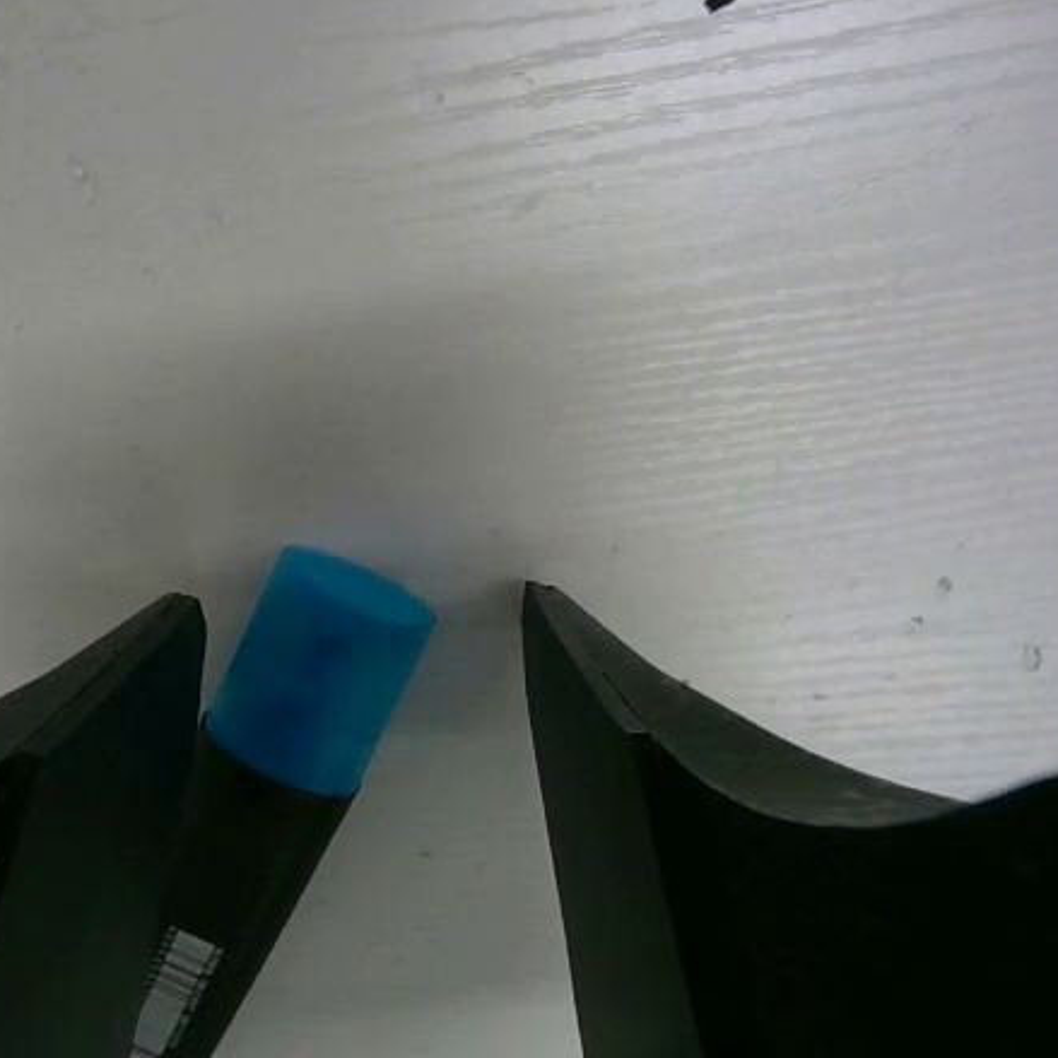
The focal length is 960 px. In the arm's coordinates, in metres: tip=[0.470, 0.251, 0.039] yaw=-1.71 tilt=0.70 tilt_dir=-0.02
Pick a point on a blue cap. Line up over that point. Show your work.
Blue cap: pixel (314, 668)
Where the gripper would land: (361, 609)
Gap right in the image ≈ -0.006 m
Gap up in the image ≈ -0.007 m
Image right, in the arm's axes = (cos(yaw), sin(yaw)) = (cos(-1.71), sin(-1.71)) = (-0.139, -0.990)
Image up, in the arm's axes = (-sin(yaw), cos(yaw)) = (0.990, -0.139)
Move = gap right * image right + gap up * image up = -0.006 * (-0.139, -0.990) + (-0.007) * (0.990, -0.139) = (-0.006, 0.007) m
New position = tip + move = (0.470, 0.251) + (-0.006, 0.007) = (0.464, 0.258) m
Length of the move = sqrt((-0.006)^2 + 0.007^2) = 0.009 m
Lined up to begin with (within 0.02 m)? 0.009 < 0.02, so yes
